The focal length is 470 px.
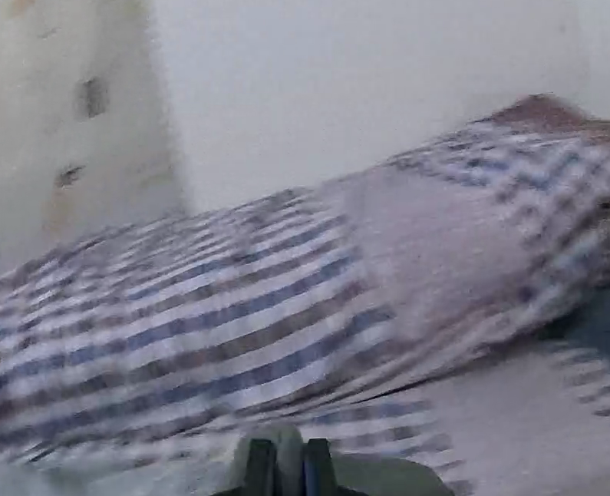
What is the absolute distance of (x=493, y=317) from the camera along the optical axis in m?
0.65

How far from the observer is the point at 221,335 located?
2.040 ft

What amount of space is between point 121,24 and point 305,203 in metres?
0.63

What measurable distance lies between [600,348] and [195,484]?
0.67 meters

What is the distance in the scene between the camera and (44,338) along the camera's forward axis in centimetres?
61.5

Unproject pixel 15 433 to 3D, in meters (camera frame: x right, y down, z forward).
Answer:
(-0.437, 0.262, 0.570)

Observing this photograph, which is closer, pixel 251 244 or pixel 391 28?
pixel 251 244

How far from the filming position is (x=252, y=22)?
95.8cm

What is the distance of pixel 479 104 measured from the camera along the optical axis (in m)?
1.04

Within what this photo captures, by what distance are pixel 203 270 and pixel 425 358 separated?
34.9 centimetres

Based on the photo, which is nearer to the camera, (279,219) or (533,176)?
(533,176)

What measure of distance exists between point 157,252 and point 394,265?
0.40 m

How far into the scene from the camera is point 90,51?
0.96m

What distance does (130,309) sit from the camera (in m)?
0.65

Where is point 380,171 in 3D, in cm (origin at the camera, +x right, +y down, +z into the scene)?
(14.2, -14.7, 88.1)

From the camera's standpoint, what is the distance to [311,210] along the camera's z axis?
2.569ft

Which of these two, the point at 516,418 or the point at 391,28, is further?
the point at 391,28
